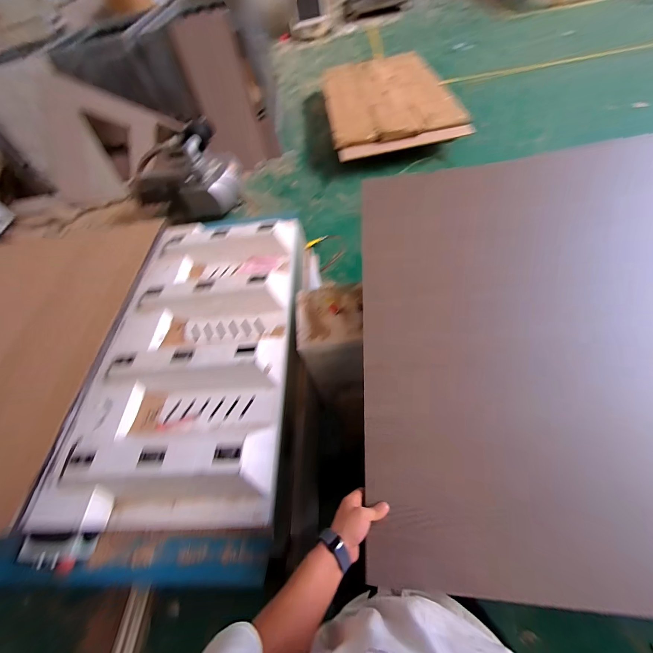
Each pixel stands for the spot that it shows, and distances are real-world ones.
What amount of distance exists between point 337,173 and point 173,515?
2665mm

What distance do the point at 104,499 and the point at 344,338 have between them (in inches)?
31.43

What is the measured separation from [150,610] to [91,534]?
0.811m

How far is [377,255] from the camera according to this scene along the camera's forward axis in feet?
3.557

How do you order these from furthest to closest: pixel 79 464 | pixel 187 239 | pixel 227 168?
pixel 227 168 > pixel 187 239 > pixel 79 464

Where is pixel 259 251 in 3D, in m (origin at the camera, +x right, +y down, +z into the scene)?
(-0.284, -0.318, 1.224)

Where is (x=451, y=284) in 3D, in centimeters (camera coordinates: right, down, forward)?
(44.7, -15.2, 103.5)

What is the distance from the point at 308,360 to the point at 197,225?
0.849m

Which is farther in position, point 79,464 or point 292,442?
point 292,442

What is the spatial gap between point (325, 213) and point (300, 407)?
1866 millimetres

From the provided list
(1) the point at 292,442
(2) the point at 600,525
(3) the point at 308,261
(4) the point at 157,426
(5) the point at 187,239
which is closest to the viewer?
(2) the point at 600,525

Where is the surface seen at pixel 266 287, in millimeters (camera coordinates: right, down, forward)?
(-215, -138, 1023)

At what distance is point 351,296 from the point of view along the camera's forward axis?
3.390ft

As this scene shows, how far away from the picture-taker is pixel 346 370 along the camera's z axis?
1177 millimetres

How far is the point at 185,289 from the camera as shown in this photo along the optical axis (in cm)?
112.4

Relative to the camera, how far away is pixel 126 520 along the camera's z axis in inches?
30.69

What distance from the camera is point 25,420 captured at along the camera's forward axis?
0.931 meters

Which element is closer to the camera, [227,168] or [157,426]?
[157,426]

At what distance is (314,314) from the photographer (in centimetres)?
101.3

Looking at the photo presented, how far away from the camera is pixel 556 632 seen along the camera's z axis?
1.055 metres

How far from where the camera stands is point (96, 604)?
4.353 ft

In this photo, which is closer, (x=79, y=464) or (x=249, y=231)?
(x=79, y=464)

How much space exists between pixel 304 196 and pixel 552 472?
8.330ft
